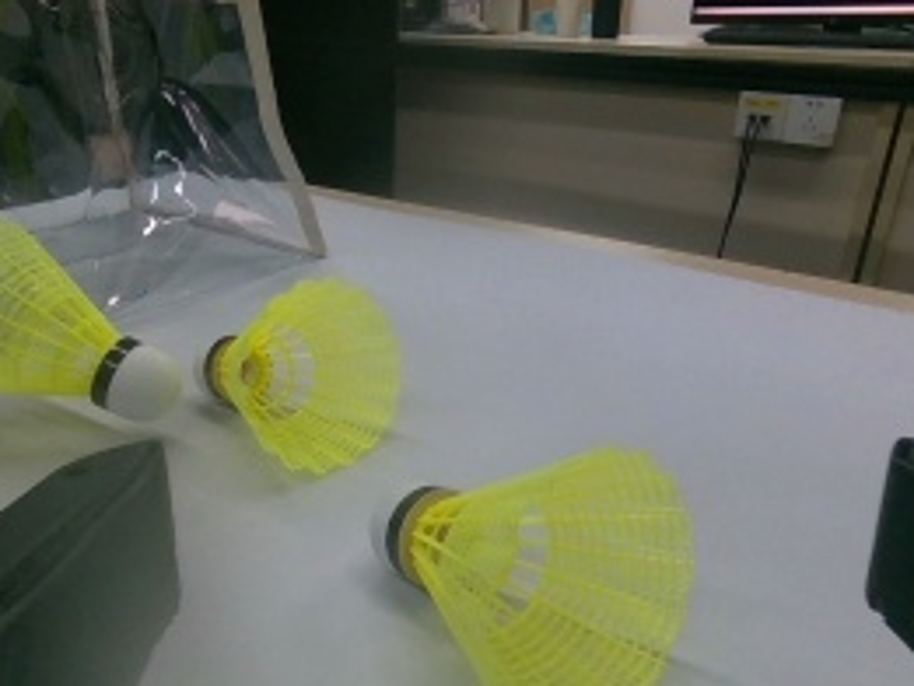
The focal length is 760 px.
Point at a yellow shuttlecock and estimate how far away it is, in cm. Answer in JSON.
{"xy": [544, 554], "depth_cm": 21.5}
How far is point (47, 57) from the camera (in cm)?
35.0
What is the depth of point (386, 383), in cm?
27.8
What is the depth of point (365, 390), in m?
0.280
